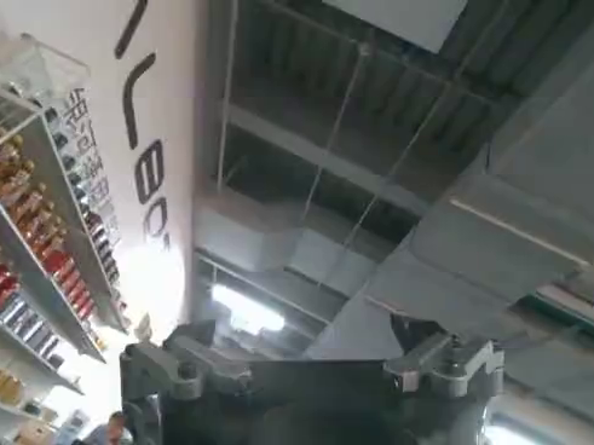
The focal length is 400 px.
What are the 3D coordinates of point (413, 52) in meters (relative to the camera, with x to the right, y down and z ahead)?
(0.923, -1.351, 3.226)

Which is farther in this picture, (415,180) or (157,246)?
(157,246)

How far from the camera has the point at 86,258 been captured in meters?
2.771

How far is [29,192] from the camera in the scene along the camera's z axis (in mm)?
1911

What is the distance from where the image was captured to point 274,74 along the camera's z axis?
168.66 inches

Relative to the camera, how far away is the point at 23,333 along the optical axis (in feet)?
8.230

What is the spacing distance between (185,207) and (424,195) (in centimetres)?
312.8

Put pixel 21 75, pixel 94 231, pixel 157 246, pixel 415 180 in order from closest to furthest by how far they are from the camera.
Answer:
1. pixel 21 75
2. pixel 94 231
3. pixel 415 180
4. pixel 157 246

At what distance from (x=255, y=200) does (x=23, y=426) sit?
3.592m

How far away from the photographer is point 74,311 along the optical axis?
2.897m

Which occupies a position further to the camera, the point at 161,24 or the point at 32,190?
the point at 161,24

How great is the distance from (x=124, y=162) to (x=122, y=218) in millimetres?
712

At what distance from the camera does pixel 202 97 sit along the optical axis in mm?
3994

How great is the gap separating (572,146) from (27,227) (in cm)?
280.6

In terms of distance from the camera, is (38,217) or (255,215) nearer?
(38,217)

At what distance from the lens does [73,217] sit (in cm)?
224.4

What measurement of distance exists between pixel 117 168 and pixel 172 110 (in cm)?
73.6

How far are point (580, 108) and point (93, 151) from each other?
2.856 m

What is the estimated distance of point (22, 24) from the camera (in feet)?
5.666

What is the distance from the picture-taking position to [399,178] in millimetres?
3671

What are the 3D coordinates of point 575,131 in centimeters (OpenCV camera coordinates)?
(137.1, -44.9, 199.6)

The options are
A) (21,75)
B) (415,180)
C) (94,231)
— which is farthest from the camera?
(415,180)

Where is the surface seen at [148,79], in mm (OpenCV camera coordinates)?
(-1087, -1043, 2905)
